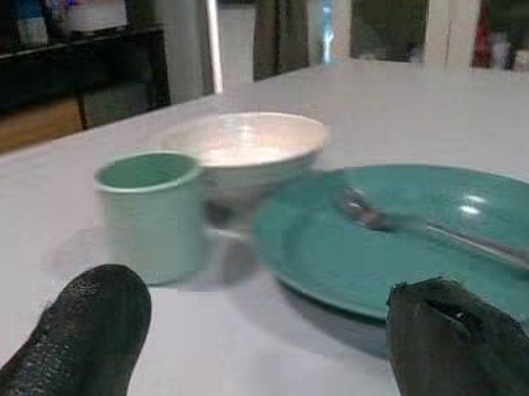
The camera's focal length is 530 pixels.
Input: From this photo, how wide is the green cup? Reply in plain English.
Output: Close to 71 mm.
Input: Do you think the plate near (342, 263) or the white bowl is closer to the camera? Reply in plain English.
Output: The plate.
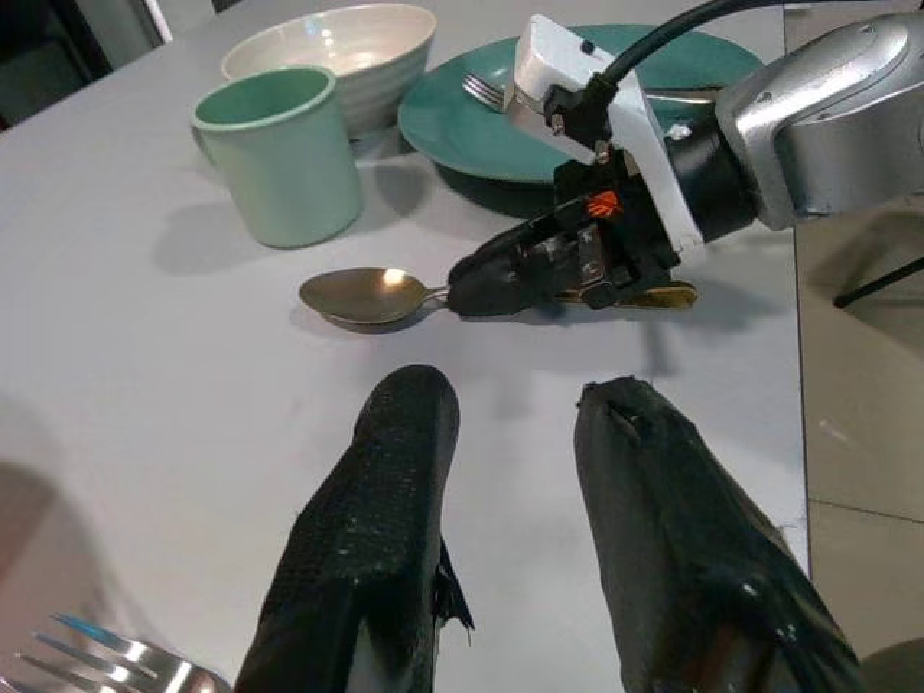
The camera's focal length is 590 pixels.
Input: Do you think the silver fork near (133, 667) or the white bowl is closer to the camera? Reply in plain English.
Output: The silver fork.
